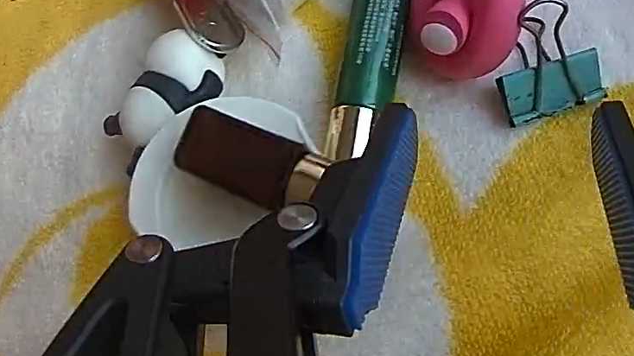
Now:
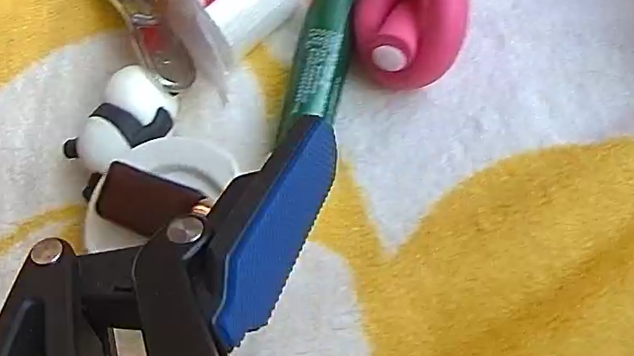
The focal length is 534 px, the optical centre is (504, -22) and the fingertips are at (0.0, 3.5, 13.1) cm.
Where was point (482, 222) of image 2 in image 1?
[566, 167]
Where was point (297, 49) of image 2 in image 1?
out of view
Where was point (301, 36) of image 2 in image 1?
out of view
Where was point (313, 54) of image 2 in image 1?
[373, 1]
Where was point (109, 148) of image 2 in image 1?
[153, 118]
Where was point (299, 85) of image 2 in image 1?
[361, 34]
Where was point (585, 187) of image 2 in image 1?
out of view
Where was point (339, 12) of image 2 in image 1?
out of view
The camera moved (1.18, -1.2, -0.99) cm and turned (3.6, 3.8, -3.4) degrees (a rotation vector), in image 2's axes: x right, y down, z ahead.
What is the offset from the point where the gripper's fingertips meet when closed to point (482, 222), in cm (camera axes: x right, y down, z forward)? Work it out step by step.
Same point in image 1: (566, 167)
Lens distortion: too large to triangulate
Depth ≈ 16.0 cm
Right of the camera ≈ -0.7 cm
Down from the camera ≈ 7.9 cm
From the fingertips = (right, down, depth) - fingertips = (-0.7, 7.9, 16.0) - (0.0, 3.5, 13.1) = (-0.7, 4.4, 2.9) cm
Would the fingertips close on that exact spot? no
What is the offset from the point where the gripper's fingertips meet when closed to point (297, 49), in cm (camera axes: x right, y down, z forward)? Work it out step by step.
Same point in image 1: out of view, so can't triangulate
Depth ≈ 18.6 cm
Right of the camera ≈ -7.7 cm
Down from the camera ≈ 2.6 cm
From the fingertips = (right, down, depth) - fingertips = (-7.7, 2.6, 18.6) - (0.0, 3.5, 13.1) = (-7.7, -0.9, 5.5) cm
Would the fingertips close on that exact spot? no
